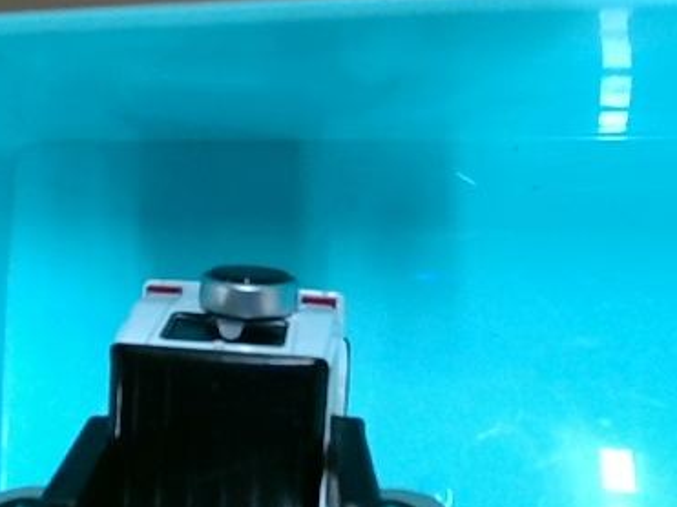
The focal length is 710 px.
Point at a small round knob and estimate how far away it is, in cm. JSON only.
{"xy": [236, 292], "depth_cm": 15.0}
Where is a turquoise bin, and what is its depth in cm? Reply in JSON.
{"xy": [572, 196], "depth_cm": 23.6}
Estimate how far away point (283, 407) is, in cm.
14.1
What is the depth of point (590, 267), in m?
0.234
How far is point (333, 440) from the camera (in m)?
0.144
